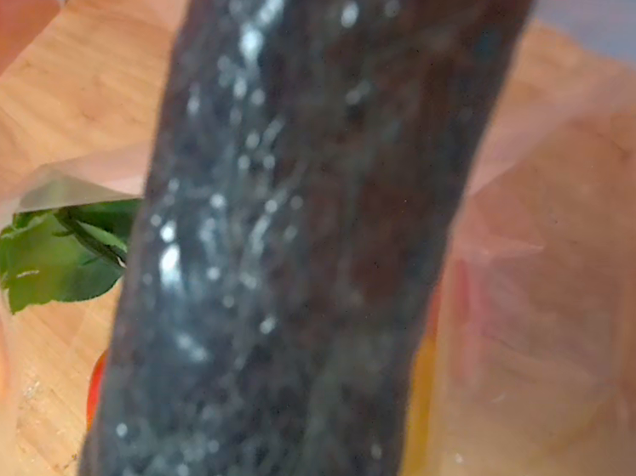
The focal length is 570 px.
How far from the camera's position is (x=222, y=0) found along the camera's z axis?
0.054m

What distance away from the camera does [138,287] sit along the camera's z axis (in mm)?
56

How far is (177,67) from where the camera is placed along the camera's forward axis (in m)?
0.056

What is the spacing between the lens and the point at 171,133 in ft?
0.182

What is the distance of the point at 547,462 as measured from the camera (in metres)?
0.275

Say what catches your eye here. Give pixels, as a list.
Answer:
- dark eggplant (295, 167)

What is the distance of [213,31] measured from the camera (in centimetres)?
5.4
